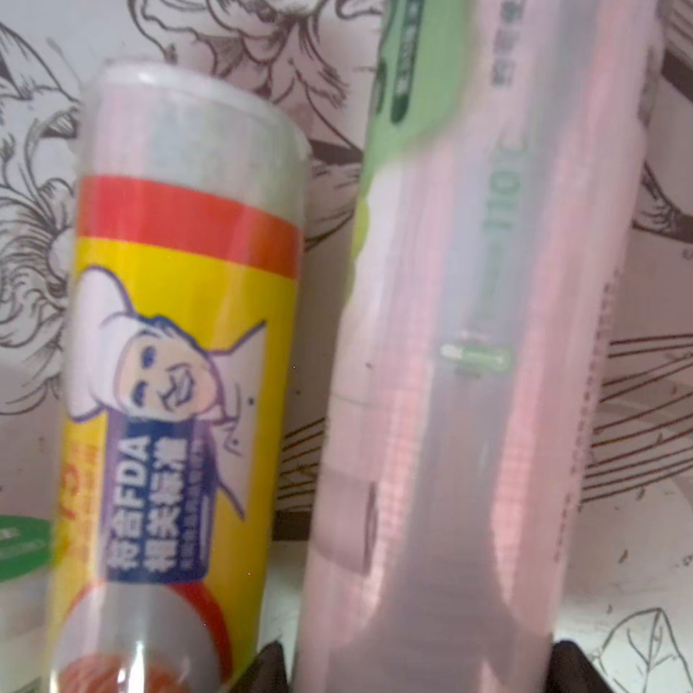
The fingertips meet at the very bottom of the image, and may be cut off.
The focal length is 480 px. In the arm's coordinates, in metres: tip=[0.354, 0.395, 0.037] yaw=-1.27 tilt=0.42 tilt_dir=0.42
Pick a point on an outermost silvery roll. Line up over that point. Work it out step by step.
Outermost silvery roll: pixel (518, 67)
Spot straight below the gripper: (421, 672)
Gap right in the picture ~ 0.014 m
Gap up in the picture ~ 0.094 m
Picture right, in the arm's axes = (cos(yaw), sin(yaw)) = (cos(-1.27), sin(-1.27)) = (0.296, -0.955)
Picture up, in the arm's axes = (-sin(yaw), cos(yaw)) = (0.955, 0.296)
Move = gap right * picture right + gap up * picture up = 0.014 * (0.296, -0.955) + 0.094 * (0.955, 0.296) = (0.094, 0.014) m
Target = tip + move = (0.354, 0.395) + (0.094, 0.014) = (0.448, 0.409) m
Length of the move = sqrt(0.094**2 + 0.014**2) = 0.095 m
Lined up to begin with (within 0.02 m)? 0.095 >= 0.02, so no
